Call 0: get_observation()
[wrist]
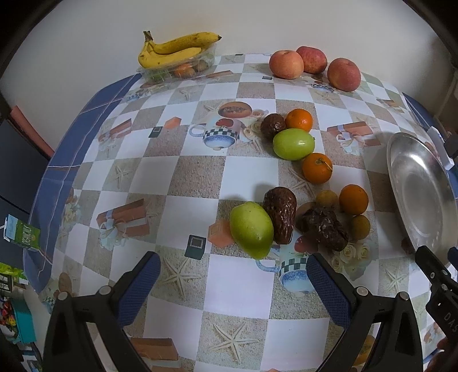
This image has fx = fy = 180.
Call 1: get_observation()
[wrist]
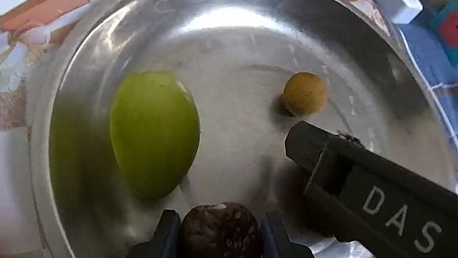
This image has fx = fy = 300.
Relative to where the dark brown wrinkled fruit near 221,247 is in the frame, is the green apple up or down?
up
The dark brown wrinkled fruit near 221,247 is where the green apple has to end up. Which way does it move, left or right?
right
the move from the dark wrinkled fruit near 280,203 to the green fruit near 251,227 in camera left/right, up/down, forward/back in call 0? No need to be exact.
left: 3 centimeters; down: 2 centimeters; back: 1 centimeter
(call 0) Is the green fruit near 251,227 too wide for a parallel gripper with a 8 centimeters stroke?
no
